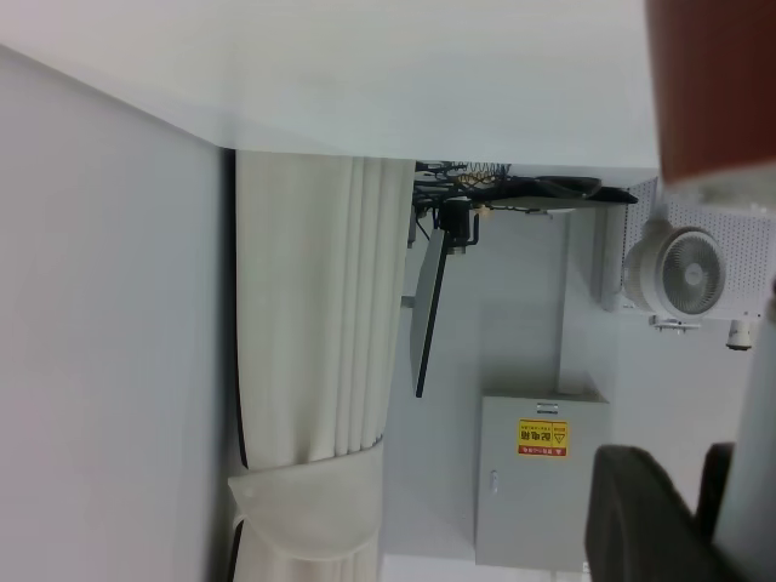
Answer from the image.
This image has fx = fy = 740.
Suppose the fan gets nudged to the right in the picture; would it end up more centred?
=> no
To spot the fan near the beginning of an edge-to-edge sweep of the photo, should the sweep begin at the right or left edge?
=> right
